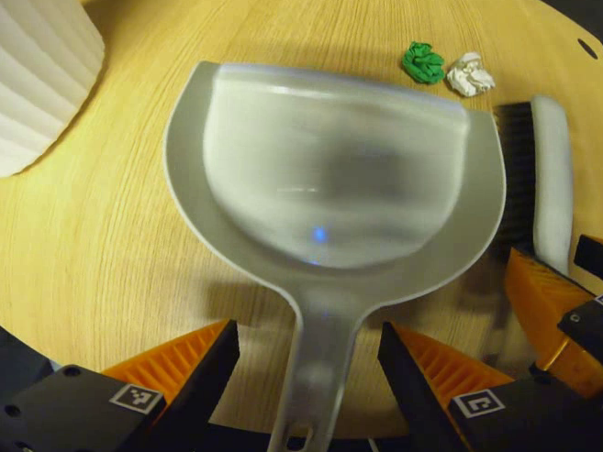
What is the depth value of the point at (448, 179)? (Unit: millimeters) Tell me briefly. In this image, the depth of the point at (448, 179) is roughly 165 mm.
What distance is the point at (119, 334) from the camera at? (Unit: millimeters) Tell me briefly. The estimated depth of the point at (119, 334) from the camera is 152 mm.
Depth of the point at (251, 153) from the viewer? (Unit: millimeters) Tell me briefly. The point at (251, 153) lies at roughly 164 mm from the camera.
